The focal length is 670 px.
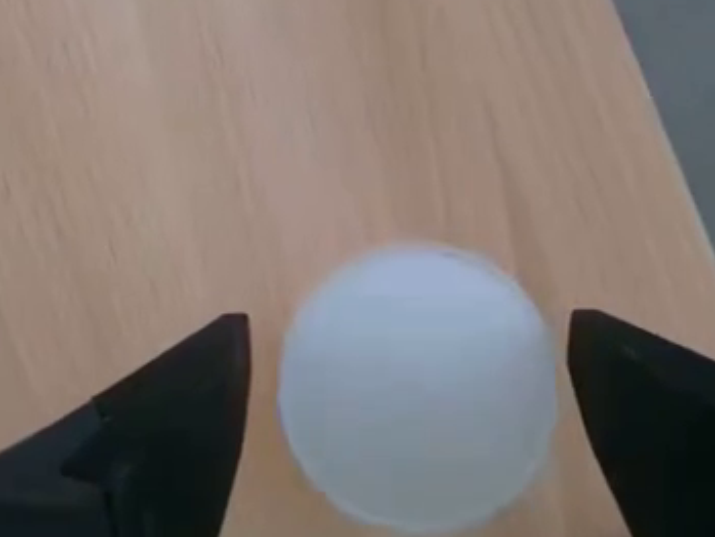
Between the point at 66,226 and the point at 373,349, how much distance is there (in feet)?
0.806

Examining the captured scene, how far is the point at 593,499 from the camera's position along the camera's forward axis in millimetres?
163

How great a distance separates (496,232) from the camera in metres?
0.169

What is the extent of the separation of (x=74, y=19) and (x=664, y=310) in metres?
0.296

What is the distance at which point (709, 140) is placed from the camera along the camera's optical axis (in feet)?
3.344

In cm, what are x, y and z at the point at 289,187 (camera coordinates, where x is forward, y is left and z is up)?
(17.0, 1.7, 2.1)

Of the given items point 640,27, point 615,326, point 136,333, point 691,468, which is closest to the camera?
point 691,468

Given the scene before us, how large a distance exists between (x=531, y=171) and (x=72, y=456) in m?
0.136

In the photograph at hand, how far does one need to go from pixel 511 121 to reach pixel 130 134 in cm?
20.4

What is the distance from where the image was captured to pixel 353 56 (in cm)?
17.3

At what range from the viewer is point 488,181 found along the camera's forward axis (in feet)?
0.558

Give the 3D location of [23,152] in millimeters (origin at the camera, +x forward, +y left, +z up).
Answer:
(308, 157, 54)

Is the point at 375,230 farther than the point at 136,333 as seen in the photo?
No

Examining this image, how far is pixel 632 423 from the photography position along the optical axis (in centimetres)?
9.1

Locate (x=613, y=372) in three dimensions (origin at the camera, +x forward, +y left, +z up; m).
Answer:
(0.095, -0.036, -0.015)

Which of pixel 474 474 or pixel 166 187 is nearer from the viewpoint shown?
pixel 474 474

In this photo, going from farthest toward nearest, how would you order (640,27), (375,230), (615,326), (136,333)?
1. (640,27)
2. (136,333)
3. (375,230)
4. (615,326)

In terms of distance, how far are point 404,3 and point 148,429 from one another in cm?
14.2

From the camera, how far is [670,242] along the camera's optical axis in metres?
0.172

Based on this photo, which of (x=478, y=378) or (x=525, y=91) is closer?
(x=478, y=378)

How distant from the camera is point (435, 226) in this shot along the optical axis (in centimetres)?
17.1

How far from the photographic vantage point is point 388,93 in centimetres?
17.1

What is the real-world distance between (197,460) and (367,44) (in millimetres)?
127
